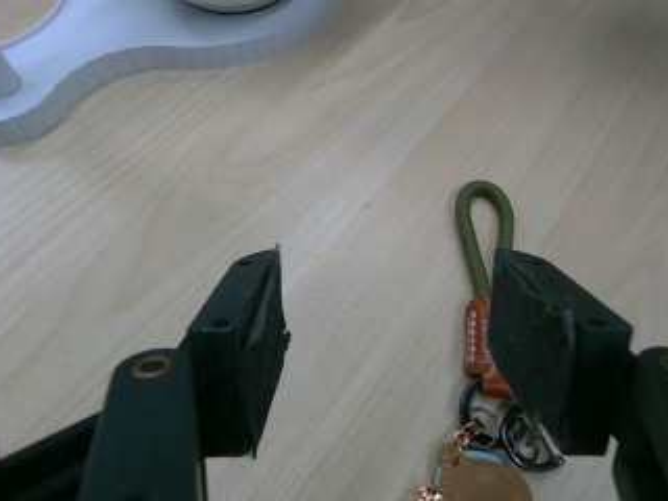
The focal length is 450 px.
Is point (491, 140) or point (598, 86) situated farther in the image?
point (598, 86)

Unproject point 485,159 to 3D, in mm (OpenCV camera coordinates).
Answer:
(80, -48, 235)

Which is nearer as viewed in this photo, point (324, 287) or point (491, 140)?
point (324, 287)

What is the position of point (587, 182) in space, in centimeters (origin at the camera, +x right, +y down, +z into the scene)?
(13.3, -3.6, 23.1)

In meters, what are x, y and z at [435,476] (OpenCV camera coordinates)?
(0.036, 0.080, 0.159)

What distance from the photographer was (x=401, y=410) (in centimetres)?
17.1

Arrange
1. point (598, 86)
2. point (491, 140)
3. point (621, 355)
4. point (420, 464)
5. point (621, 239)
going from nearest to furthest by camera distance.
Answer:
point (621, 355) → point (420, 464) → point (621, 239) → point (491, 140) → point (598, 86)

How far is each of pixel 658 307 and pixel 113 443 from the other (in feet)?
0.732

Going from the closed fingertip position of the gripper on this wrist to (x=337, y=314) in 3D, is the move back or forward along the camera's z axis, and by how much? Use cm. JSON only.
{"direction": "forward", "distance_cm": 7.8}

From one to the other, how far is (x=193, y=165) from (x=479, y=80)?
0.172m

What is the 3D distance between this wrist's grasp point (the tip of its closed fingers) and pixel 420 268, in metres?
0.093

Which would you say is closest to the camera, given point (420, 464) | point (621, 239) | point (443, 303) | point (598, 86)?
point (420, 464)

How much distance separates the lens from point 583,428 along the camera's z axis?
0.238ft

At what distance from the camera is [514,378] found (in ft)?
0.294

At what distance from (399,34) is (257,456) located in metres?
0.253

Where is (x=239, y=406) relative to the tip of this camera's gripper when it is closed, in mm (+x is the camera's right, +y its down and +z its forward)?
(-30, 19, -39)

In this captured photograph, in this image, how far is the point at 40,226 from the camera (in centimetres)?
20.6

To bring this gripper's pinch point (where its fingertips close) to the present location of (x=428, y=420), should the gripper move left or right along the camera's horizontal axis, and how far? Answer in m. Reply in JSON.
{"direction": "right", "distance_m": 0.022}

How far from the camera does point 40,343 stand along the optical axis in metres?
0.180

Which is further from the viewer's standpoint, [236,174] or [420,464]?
[236,174]

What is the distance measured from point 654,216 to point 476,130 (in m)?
0.100

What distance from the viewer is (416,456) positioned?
0.164 m

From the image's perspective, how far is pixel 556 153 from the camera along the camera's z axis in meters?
0.240

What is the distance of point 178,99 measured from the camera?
0.815 ft

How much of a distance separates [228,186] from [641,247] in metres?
0.202

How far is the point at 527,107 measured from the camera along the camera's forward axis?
0.256m
